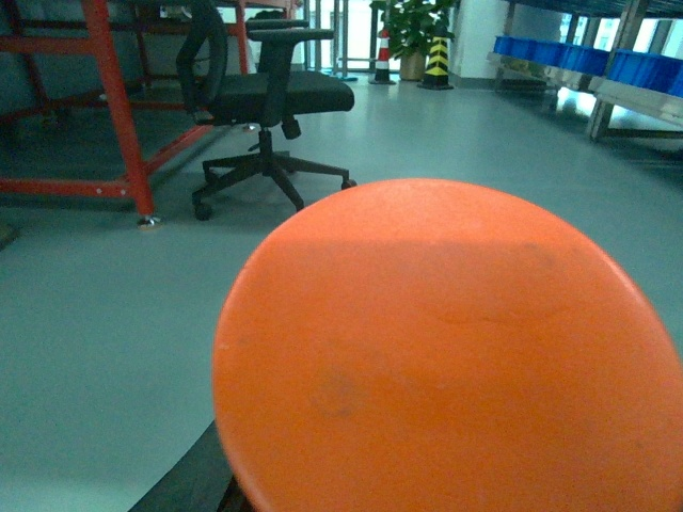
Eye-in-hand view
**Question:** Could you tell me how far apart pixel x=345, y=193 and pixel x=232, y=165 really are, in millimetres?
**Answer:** 1760 mm

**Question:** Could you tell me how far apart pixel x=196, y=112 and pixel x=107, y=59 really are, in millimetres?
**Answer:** 343 mm

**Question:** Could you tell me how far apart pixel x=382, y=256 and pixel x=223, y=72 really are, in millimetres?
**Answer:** 1407 mm

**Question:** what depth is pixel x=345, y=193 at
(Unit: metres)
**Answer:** 0.089 m

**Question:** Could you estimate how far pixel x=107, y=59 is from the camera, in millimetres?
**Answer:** 1178 mm

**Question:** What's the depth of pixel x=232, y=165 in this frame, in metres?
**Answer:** 1.738 m

